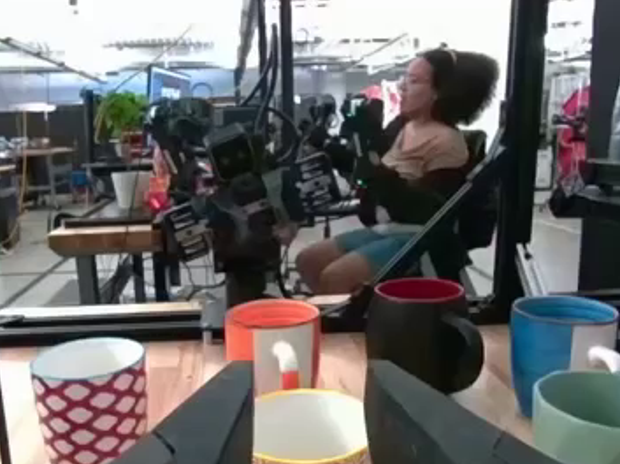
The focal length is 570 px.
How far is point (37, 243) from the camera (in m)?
5.240
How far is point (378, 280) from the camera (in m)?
0.762
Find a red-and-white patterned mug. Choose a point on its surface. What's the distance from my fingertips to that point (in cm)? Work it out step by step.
Where the fingertips would meet: at (318, 386), depth ≈ 11.0 cm
Red-and-white patterned mug: at (104, 426), depth ≈ 39.8 cm
Ahead = object depth − fingertip depth = 39.8 − 11.0 = 28.8 cm
Right of the fingertips ≈ -12.3 cm
Down from the fingertips ≈ 7.8 cm
Total distance = √(ahead² + right² + down²) = √(28.8² + (-12.3)² + 7.8²) = 32.3 cm
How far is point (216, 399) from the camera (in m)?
0.086
